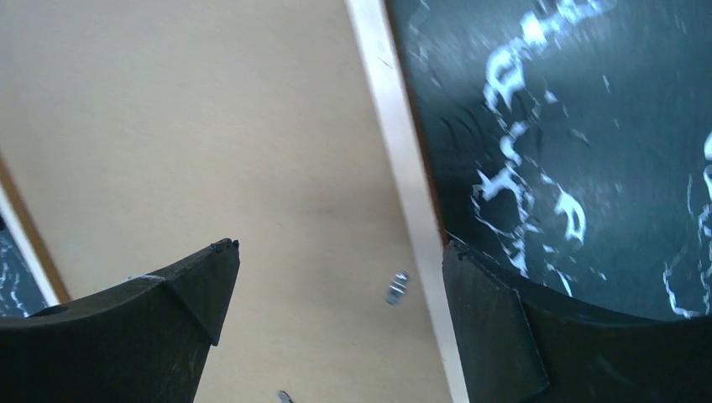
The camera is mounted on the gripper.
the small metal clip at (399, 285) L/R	Right.
